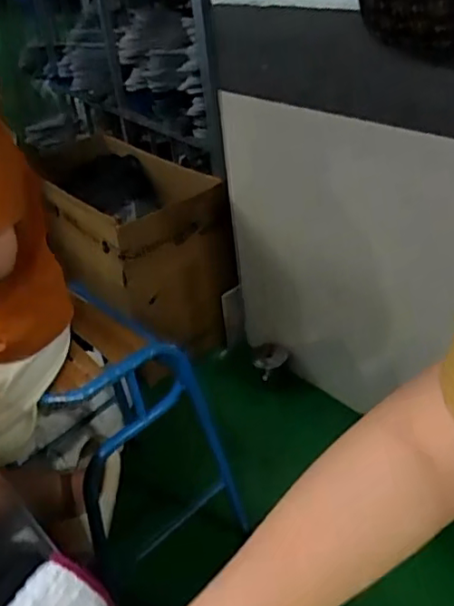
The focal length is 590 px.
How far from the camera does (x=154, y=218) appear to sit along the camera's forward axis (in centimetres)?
147.7

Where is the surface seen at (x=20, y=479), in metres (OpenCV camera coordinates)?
(-0.350, 0.298, 1.038)

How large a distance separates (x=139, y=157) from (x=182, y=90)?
0.524m

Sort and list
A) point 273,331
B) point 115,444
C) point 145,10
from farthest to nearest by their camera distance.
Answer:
point 145,10, point 273,331, point 115,444

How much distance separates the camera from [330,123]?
129.4 centimetres

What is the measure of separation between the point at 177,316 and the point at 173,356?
2.284 ft

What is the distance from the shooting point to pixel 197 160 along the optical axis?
98.57 inches

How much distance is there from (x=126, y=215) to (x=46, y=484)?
3.610 feet

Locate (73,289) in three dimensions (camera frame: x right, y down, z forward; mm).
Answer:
(-310, -27, 1210)

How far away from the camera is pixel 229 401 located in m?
1.678

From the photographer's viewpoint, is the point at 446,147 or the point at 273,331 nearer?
the point at 446,147

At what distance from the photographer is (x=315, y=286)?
5.108 ft

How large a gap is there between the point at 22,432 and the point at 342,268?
907 millimetres

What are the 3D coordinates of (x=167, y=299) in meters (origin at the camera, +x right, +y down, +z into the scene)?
(-0.167, -0.010, 1.668)

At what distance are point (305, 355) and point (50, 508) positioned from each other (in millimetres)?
794

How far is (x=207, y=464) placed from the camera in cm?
147.2

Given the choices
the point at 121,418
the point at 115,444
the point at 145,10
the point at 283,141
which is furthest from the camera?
the point at 145,10

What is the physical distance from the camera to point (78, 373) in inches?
38.21

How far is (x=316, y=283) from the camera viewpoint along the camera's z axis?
1551mm

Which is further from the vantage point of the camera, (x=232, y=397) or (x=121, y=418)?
(x=232, y=397)

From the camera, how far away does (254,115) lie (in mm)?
1335

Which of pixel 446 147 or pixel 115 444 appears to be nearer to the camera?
pixel 115 444

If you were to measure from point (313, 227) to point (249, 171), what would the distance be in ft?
0.720
